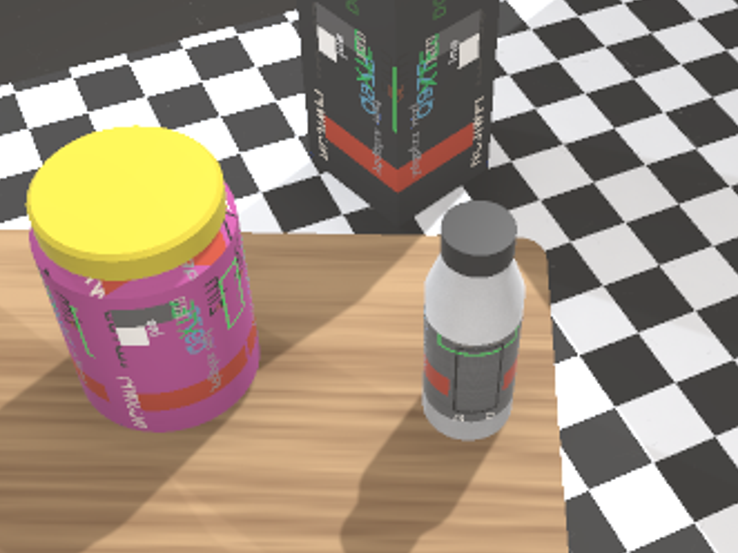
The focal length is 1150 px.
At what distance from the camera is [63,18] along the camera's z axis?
1.82m

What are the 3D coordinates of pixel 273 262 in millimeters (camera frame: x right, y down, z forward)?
(-49, -7, 603)

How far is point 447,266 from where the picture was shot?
18.05 inches

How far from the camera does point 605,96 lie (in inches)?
26.97

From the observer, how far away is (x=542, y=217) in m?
0.62

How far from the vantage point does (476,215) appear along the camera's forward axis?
1.493 ft

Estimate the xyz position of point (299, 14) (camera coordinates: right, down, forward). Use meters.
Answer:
(-0.033, -0.129, 0.580)

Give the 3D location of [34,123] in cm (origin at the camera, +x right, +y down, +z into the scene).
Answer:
(-19.0, -8.7, 67.9)

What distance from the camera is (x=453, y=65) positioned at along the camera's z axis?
0.57 m

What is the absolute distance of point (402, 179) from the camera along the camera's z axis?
59.3 cm

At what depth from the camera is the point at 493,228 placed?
17.72 inches

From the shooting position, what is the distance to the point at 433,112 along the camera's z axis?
578 mm

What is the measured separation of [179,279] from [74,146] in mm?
76
